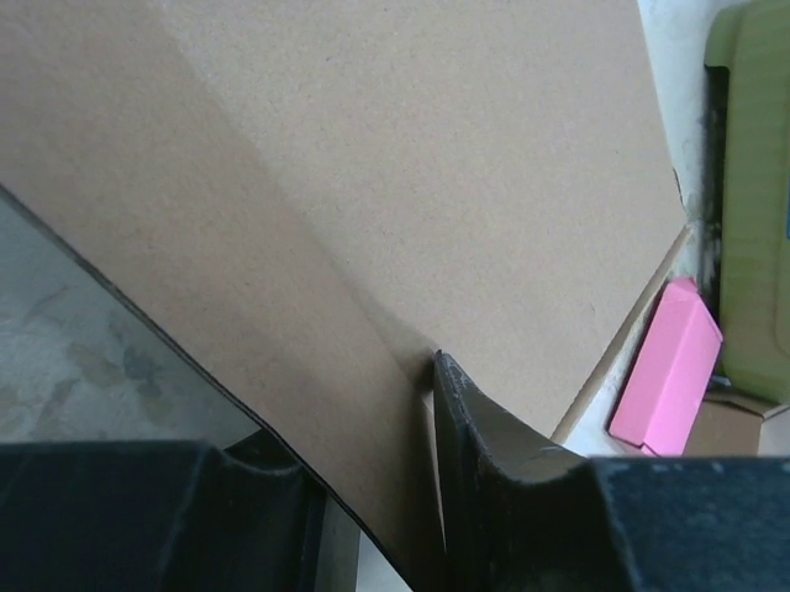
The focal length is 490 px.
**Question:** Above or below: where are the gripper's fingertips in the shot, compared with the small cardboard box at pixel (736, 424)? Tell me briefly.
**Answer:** The gripper's fingertips appear above the small cardboard box at pixel (736, 424) in the shot.

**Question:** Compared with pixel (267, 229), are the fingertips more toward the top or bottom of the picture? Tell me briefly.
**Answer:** The fingertips are nearer the bottom of the picture than pixel (267, 229).

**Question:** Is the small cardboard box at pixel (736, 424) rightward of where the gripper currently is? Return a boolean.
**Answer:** True

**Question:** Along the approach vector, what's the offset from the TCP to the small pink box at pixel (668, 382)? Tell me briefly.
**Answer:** About 9.9cm, forward only.

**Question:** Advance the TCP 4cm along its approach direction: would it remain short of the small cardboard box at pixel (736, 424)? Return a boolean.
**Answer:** True

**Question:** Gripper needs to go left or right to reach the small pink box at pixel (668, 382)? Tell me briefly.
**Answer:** Right!

